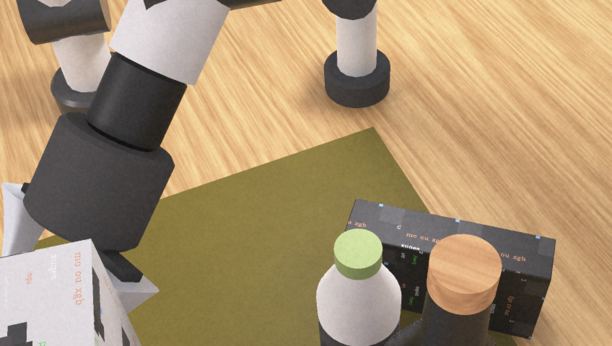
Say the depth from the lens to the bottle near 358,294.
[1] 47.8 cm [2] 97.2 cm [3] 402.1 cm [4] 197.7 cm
[1]
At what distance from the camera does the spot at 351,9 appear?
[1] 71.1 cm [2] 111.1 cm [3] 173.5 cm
[1]
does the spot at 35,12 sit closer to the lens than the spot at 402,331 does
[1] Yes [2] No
[2]
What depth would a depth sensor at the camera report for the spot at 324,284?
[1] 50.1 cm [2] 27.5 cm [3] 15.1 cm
[1]
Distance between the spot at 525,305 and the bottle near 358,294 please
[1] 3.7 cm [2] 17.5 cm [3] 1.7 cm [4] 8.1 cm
[2]
